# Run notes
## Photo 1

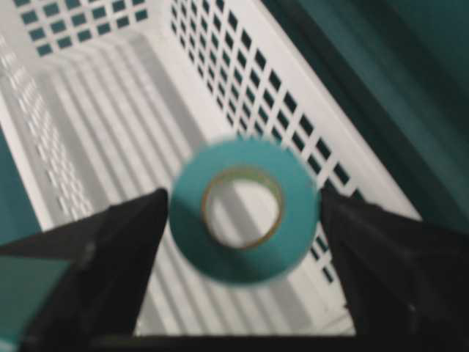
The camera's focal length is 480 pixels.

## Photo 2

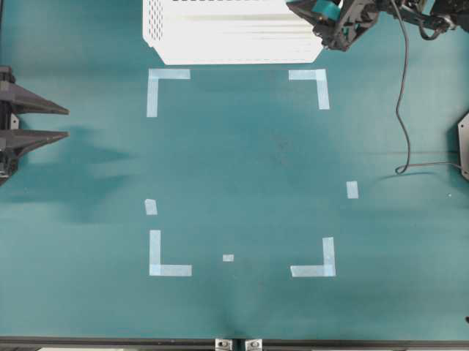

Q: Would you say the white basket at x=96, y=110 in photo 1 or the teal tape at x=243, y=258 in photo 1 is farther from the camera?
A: I think the white basket.
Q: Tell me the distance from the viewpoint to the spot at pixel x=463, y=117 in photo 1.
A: Somewhere near 12.2 inches.
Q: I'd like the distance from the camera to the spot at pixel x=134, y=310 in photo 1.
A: The spot at pixel x=134, y=310 in photo 1 sits about 5.0 inches away.
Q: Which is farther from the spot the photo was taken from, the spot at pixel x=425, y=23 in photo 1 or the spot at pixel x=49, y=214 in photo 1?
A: The spot at pixel x=425, y=23 in photo 1 is the farther one.
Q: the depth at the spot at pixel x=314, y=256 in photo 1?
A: It's 12.1 inches away.
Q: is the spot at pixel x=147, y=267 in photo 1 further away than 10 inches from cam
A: no
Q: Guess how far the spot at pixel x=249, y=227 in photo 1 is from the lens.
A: Around 12.7 inches.
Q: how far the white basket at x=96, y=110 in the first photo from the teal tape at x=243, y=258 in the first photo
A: It's about 9.8 inches.
